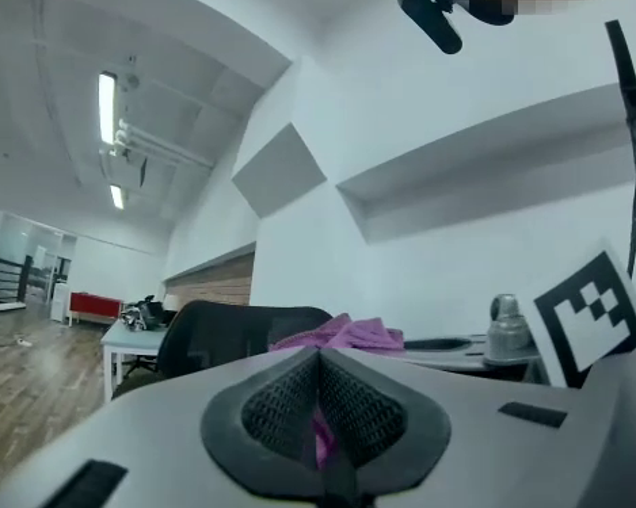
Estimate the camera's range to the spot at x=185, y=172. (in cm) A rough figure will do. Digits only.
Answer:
296
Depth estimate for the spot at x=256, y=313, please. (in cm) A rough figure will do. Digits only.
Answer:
44
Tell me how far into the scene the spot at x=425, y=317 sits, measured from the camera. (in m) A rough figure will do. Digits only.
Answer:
0.51
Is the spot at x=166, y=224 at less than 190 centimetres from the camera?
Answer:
no
